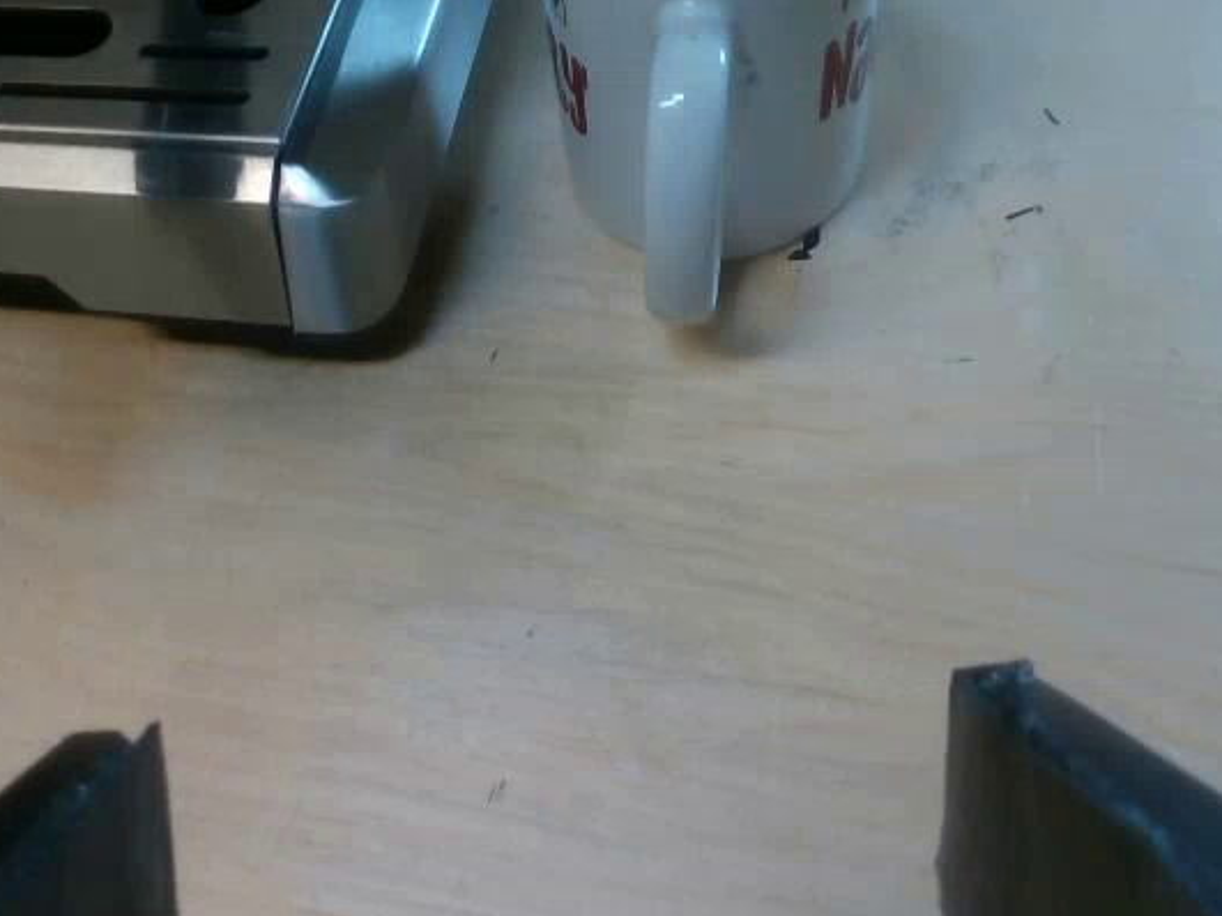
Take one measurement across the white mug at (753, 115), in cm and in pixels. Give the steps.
Actual size ~ 7.6 cm
Edges: (562, 115), (868, 115)
Size in pixels = 868 - 562 = 306 px
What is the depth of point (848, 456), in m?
0.330
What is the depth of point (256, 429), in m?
0.356
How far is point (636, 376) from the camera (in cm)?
35.1
